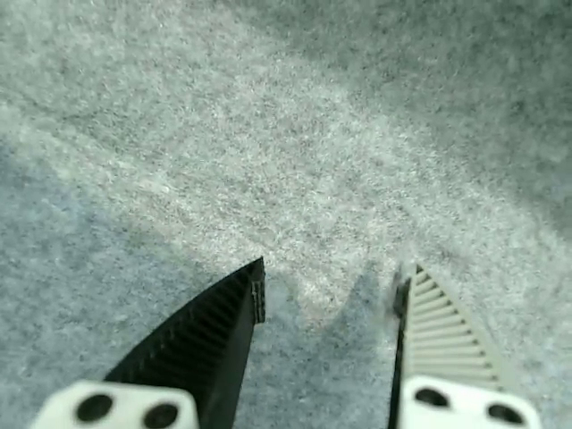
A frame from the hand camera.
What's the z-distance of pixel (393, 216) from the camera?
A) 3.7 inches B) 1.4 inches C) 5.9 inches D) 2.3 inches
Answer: C) 5.9 inches
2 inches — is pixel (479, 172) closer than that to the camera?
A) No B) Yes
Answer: A) No
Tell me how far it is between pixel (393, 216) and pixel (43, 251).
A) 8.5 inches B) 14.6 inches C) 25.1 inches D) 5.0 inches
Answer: D) 5.0 inches
